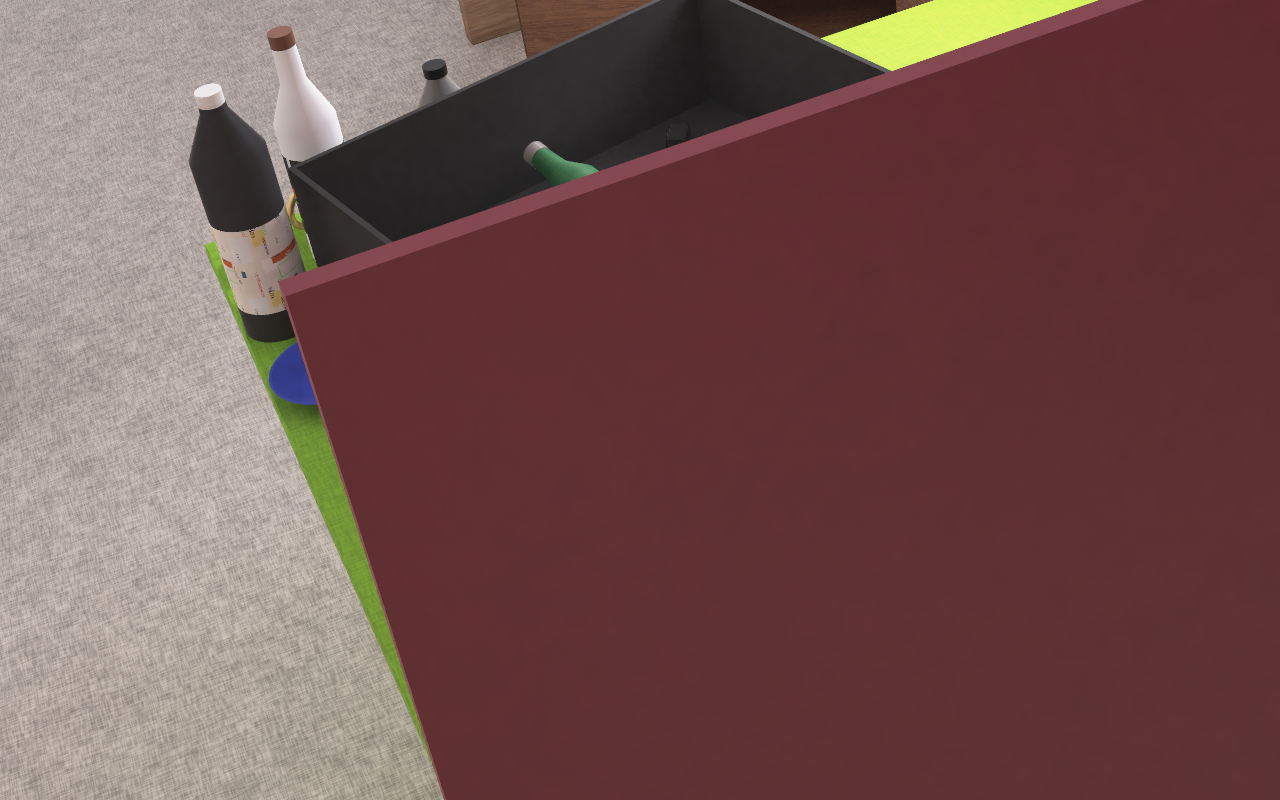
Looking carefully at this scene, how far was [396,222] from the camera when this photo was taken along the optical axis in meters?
2.285

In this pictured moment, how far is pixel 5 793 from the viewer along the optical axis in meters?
2.731

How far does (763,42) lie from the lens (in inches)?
91.52

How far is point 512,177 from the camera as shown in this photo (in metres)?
2.359

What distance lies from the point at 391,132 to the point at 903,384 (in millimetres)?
988

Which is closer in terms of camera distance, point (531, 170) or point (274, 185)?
point (274, 185)

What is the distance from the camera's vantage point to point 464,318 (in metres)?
1.240

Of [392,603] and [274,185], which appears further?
[274,185]

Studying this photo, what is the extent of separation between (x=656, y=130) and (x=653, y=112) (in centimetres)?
2.4

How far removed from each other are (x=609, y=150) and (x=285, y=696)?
989mm

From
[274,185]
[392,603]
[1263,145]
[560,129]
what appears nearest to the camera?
[392,603]

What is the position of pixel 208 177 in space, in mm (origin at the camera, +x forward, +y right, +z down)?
(2057, -476, -245)

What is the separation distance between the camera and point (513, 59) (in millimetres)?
4346

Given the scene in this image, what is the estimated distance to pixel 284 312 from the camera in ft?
7.121

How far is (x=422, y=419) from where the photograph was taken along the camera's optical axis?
1.270 m

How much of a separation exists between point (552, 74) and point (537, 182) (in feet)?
0.469

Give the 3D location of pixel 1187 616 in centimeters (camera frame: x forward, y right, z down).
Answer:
(172.5, 50.6, 20.0)

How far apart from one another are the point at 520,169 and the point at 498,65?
203.9 cm

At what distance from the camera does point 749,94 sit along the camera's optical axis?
240.9cm

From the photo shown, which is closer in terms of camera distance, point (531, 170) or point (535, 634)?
point (535, 634)

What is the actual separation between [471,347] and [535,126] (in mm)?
1134

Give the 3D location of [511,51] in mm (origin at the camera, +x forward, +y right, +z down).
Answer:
(4380, -302, -818)

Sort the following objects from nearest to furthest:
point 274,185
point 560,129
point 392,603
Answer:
point 392,603 < point 274,185 < point 560,129
